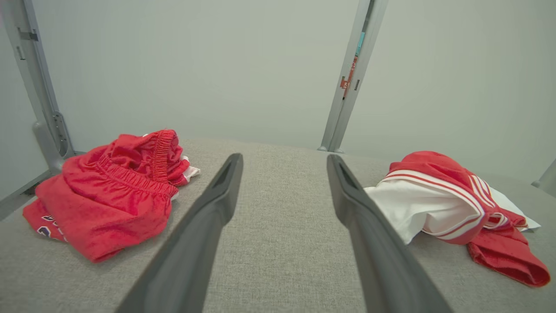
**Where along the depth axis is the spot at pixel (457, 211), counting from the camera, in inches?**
Roughly 8.5 inches.

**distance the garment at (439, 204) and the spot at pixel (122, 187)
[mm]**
Roughly 348 millimetres.

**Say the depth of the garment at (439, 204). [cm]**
Roughly 22.8 centimetres.

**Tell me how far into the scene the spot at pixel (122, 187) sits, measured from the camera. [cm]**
Roughly 22.8 centimetres.

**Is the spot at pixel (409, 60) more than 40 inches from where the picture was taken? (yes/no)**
No.

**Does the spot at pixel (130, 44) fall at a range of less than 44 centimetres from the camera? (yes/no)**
No.

